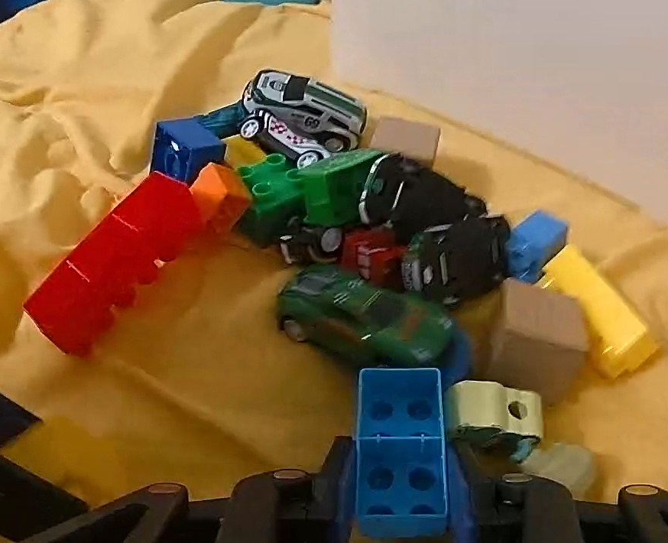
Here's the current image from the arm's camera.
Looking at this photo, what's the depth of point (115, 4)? It's about 39.2 cm away.
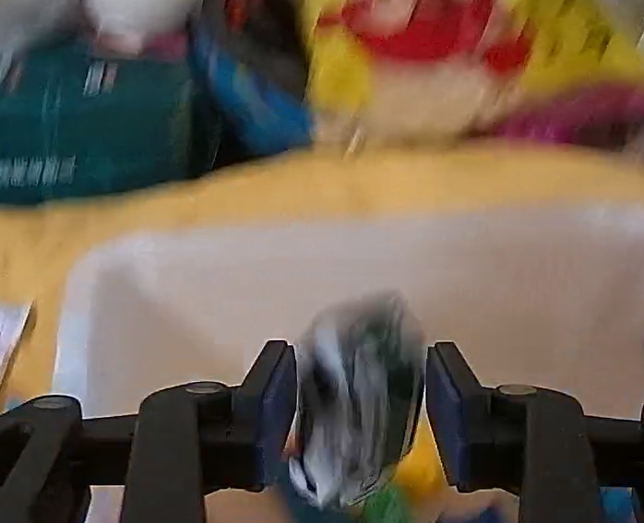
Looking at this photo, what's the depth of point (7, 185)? It's about 45.1 cm away.
